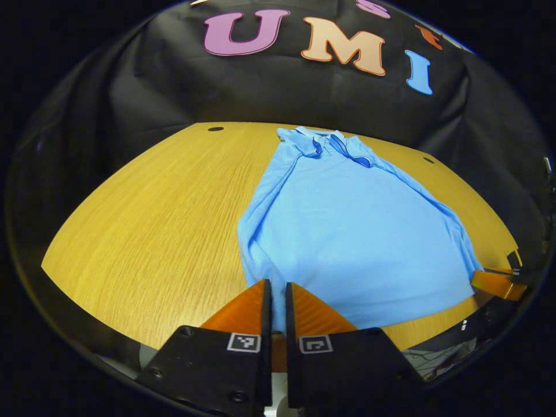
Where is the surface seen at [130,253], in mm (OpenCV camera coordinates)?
(-169, 57, 156)

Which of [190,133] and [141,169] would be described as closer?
[141,169]

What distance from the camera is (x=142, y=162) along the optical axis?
0.324 metres

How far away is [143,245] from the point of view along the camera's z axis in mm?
168

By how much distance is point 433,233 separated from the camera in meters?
0.208

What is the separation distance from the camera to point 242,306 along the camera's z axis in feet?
0.344

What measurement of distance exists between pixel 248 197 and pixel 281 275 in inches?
5.20

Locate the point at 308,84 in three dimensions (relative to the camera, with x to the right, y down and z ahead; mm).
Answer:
(107, -505, 515)

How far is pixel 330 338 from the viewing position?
65 mm

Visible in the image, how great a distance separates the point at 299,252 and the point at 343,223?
0.253 feet

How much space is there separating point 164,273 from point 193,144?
1.250 ft

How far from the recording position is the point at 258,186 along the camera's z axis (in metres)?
0.268

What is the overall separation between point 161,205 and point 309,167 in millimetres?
261

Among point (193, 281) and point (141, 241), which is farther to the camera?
point (141, 241)

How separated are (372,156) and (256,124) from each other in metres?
0.423

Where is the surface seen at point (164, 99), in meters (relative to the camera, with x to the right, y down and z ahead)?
(-0.446, -0.487, 0.504)

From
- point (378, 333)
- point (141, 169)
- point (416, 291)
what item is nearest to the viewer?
point (378, 333)

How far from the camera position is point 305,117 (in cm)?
61.0

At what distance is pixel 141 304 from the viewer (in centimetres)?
11.5

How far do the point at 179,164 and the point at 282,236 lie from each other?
269mm

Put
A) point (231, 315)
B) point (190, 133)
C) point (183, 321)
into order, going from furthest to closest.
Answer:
point (190, 133) → point (183, 321) → point (231, 315)

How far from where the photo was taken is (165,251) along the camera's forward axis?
16.9cm

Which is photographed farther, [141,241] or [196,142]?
[196,142]
